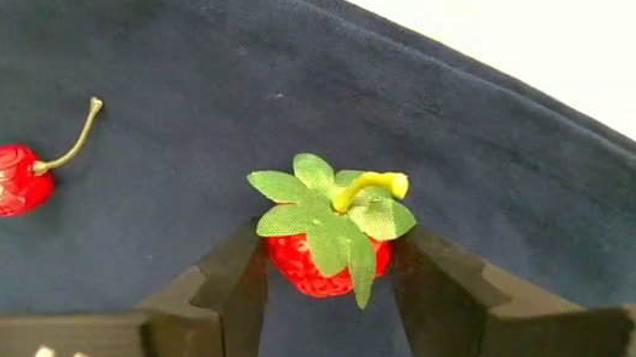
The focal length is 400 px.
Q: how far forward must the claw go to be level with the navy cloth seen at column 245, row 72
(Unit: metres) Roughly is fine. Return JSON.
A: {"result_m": 0.01}
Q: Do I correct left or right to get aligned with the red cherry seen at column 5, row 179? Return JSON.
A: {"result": "left"}
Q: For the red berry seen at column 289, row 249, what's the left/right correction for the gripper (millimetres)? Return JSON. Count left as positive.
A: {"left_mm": 12}
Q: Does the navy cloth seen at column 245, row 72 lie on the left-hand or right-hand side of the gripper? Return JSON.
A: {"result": "left"}
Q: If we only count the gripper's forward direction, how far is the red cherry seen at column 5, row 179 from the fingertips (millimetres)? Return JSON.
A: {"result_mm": 16}
